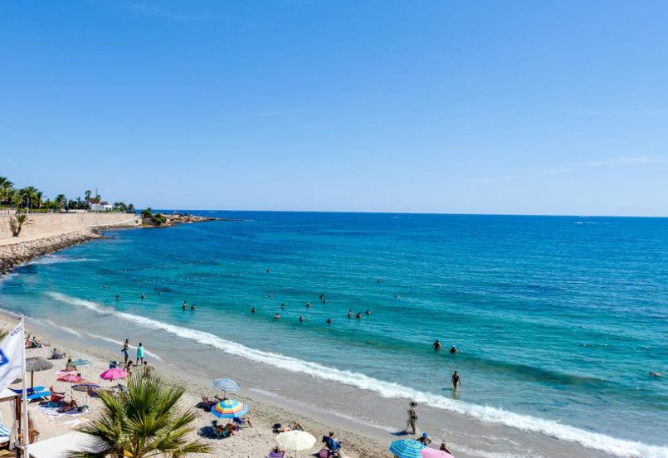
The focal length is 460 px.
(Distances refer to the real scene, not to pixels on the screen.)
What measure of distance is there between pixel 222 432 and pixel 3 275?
2138 inches

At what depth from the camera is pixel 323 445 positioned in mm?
18424

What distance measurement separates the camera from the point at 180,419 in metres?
9.62

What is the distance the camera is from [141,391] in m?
9.50

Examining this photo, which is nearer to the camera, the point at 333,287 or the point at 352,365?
the point at 352,365

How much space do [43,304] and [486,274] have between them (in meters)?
59.9

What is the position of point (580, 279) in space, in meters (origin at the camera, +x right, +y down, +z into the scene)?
(35.05, 7.57, 72.21)

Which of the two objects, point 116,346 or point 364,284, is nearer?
point 116,346

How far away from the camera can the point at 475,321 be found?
41.9m

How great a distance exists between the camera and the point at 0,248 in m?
67.6

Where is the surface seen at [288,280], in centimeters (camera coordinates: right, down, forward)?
(-648, 710, 6242)

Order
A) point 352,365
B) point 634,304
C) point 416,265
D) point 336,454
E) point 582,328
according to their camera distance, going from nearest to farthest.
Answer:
1. point 336,454
2. point 352,365
3. point 582,328
4. point 634,304
5. point 416,265

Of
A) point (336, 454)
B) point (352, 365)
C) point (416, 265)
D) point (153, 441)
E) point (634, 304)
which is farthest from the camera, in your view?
point (416, 265)

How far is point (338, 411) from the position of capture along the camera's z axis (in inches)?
886

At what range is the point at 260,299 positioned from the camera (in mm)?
48934

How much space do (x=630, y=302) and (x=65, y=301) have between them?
6016cm

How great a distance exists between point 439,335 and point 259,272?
123 ft

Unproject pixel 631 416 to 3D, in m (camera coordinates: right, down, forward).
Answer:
(14.29, 9.24, 24.40)

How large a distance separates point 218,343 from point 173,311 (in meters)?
11.7

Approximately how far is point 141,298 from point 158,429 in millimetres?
41709

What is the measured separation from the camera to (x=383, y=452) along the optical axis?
60.6 ft

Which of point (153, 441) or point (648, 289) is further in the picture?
point (648, 289)

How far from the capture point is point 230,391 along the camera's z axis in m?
21.5
